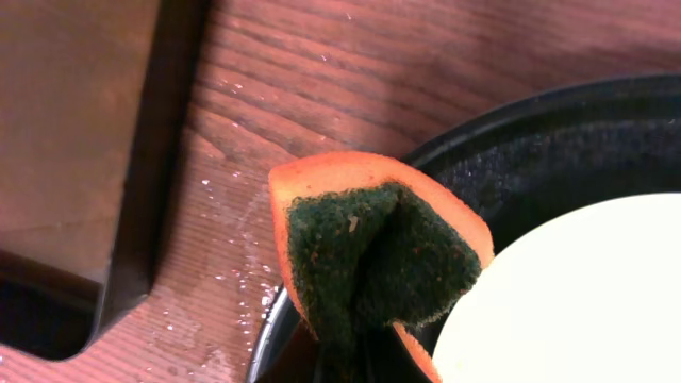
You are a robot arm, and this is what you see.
Which one's nearer, the surface at (548, 344) or the surface at (404, 346)? The surface at (404, 346) is the nearer one.
i need the depth for the surface at (171, 188) Around 7.4 in.
Say the depth of the surface at (137, 340). Roughly 7.8 in from the viewpoint.
How much distance separates the camera from the surface at (588, 322)? Maybe 6.2 in.
Length of the straight line joining the surface at (137, 340) and the surface at (583, 289)? Around 9.3 in.
If you stretched a string from the surface at (404, 346) straight to the surface at (548, 344), how long would it be? It's about 5.2 in.
What depth would a depth sensor at the camera report for the surface at (583, 289)? I'd say 6.2 in.
